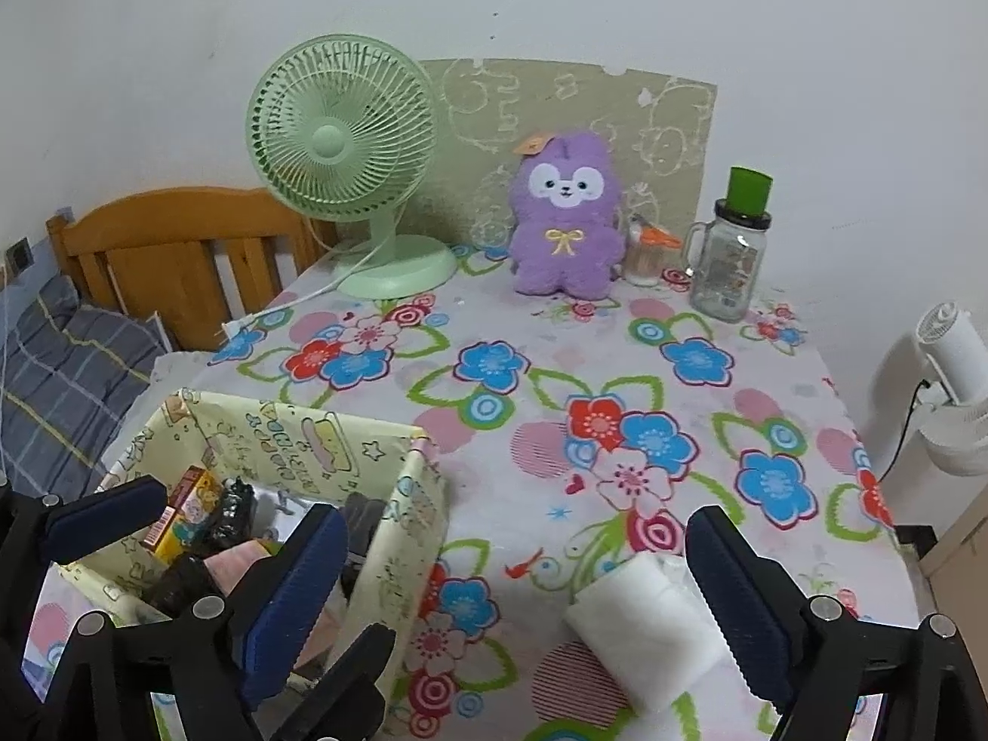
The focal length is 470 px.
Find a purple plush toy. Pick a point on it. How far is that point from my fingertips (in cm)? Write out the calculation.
Where the fingertips would meet: pixel (519, 512), depth ~ 12.9 cm
Purple plush toy: pixel (567, 243), depth ~ 53.3 cm
Ahead = object depth - fingertip depth = 53.3 - 12.9 = 40.4 cm
Right of the fingertips ~ 6.0 cm
Down from the fingertips ~ -20.4 cm
Straight-line distance = sqrt(ahead**2 + right**2 + down**2) = sqrt(40.4**2 + 6.0**2 + (-20.4)**2) = 45.7 cm
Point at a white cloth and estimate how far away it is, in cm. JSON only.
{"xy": [647, 621], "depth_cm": 23.9}
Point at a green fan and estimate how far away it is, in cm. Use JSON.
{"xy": [340, 121], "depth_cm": 38.3}
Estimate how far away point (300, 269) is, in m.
0.708
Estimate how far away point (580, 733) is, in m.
0.204
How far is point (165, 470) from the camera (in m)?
0.251
